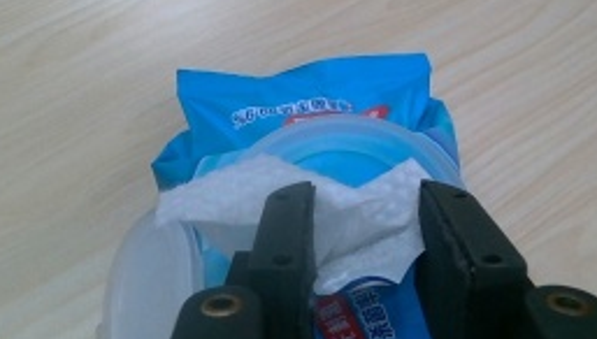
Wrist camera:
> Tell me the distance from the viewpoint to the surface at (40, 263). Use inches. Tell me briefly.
Depth: 8.3 inches.
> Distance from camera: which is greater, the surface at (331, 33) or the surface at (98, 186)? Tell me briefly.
The surface at (331, 33) lies farther out.
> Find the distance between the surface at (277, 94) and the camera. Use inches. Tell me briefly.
8.4 inches.
